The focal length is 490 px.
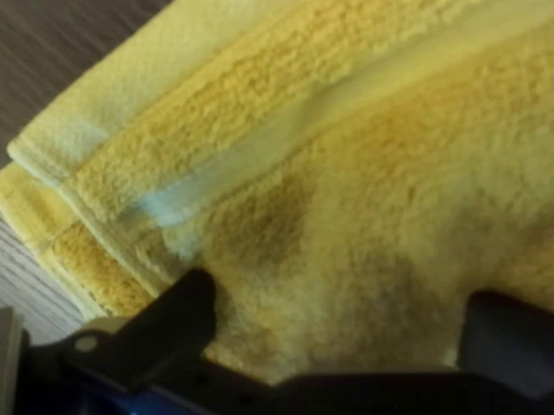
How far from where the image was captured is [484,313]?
127 millimetres

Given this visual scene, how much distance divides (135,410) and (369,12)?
0.097 meters

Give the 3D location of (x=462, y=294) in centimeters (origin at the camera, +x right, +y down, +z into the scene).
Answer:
(5.0, 2.3, 13.5)

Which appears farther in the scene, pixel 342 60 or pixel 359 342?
pixel 359 342

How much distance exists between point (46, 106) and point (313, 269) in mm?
90

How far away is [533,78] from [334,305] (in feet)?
0.243

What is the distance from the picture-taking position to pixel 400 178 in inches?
4.94

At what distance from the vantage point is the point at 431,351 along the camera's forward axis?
138 mm

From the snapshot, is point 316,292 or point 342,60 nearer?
point 342,60

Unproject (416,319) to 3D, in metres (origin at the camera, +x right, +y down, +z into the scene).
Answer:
(0.038, 0.031, 0.137)

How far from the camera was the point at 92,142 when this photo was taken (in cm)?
12.8

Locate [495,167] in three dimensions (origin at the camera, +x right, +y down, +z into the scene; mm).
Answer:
(53, -10, 122)

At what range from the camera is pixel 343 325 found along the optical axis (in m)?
0.137

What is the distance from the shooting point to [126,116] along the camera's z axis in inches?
4.97

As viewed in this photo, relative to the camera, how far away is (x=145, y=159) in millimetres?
125

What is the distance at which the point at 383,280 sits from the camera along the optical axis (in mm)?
133

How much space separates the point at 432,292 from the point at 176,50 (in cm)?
9.3

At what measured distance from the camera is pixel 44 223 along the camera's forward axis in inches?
5.44

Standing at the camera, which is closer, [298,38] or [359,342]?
[298,38]
